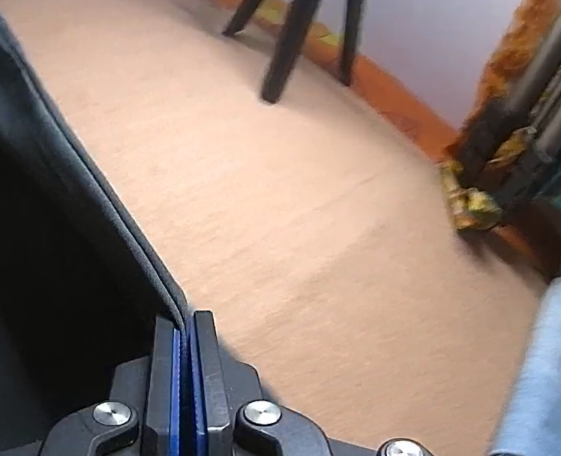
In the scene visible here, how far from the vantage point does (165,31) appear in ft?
1.03

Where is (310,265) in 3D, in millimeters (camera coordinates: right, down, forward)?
(16, 19, 238)

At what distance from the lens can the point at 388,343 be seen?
228 mm

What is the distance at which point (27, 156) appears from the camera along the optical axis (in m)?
0.16

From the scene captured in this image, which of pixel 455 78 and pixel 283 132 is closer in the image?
pixel 283 132

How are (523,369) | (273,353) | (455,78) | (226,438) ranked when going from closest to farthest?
1. (226,438)
2. (273,353)
3. (523,369)
4. (455,78)

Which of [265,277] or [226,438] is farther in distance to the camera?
[265,277]

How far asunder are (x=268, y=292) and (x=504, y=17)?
27.5 cm

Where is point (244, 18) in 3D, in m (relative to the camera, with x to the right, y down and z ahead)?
(-0.023, -0.161, 0.331)

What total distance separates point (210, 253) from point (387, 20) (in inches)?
10.80

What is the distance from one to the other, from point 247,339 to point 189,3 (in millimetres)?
282

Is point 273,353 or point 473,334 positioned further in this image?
point 473,334

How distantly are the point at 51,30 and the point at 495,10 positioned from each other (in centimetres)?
33.4

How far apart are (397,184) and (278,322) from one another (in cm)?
13.4

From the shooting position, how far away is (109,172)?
22.7 centimetres

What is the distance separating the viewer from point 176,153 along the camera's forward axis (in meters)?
0.25

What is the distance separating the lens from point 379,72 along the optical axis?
1.263 ft

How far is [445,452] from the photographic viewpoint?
0.20m

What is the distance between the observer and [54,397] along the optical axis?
0.488 feet

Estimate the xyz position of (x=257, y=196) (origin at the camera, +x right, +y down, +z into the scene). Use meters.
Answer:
(-0.012, -0.017, 0.251)

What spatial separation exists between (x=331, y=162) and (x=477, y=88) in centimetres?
16.1

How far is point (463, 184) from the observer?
0.32 meters

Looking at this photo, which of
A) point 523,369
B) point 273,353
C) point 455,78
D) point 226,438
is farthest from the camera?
point 455,78
